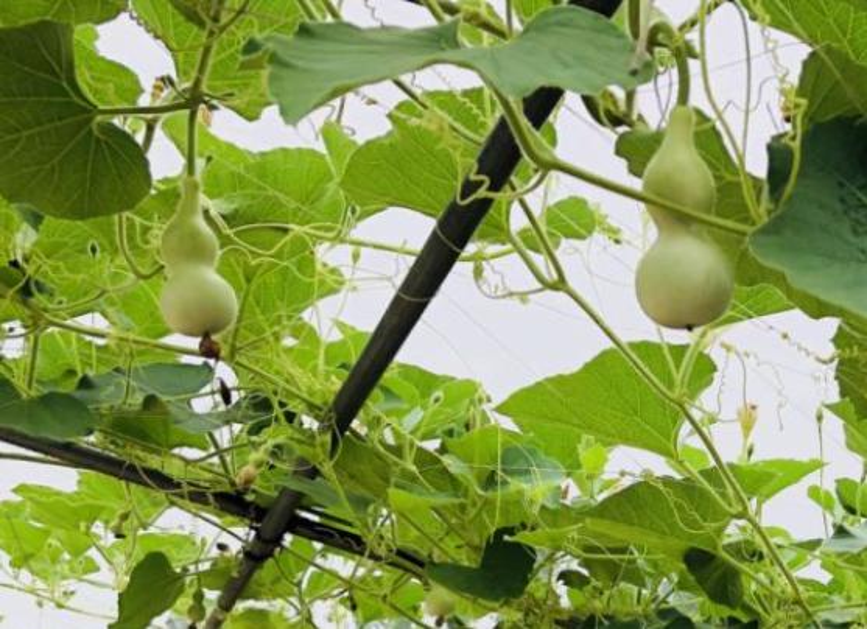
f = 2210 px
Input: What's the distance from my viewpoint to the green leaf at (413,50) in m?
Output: about 1.13m
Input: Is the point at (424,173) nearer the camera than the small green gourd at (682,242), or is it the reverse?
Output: the small green gourd at (682,242)
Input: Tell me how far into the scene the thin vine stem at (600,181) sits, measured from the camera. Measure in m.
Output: about 1.25m
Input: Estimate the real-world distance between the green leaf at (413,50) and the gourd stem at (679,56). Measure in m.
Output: about 0.18m
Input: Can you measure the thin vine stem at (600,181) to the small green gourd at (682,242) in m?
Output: about 0.07m
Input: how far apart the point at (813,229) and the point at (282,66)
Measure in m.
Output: about 0.34m
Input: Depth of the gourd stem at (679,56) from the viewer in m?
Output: about 1.24m
